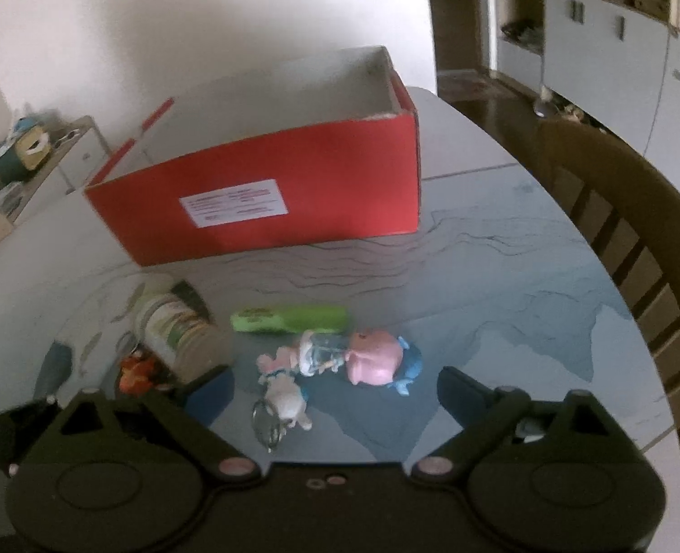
For this image, determine the depth of pixel (x=419, y=445). Round it. Answer in a sentence.
I'd say 16 centimeters.
What's the distance from my viewpoint to pixel (x=380, y=292)? Round it. Answer in a sentence.
It's about 23 centimeters away.
Tell me how far into the scene pixel (x=342, y=344) sits, measured from the camera. Round it. Tell me briefly.
18 centimeters.
Straight-line distance, pixel (x=342, y=344) to pixel (x=331, y=316)? Round it. Tell me briefly.
Roughly 3 centimeters.
Between pixel (x=331, y=316) and pixel (x=78, y=294), which is further from where the shot was taken? Answer in a sentence.
I think pixel (x=78, y=294).
Estimate how far from the lens pixel (x=344, y=386) is. Round it. Answer in a sentence.
It's about 19 centimeters away.
Does pixel (x=144, y=171) lie beyond 42 centimeters of the camera? Return a boolean.
False
What distance is there between pixel (x=78, y=294) and pixel (x=144, y=171)? Round it. Tell me briefly.
Close to 20 centimeters.
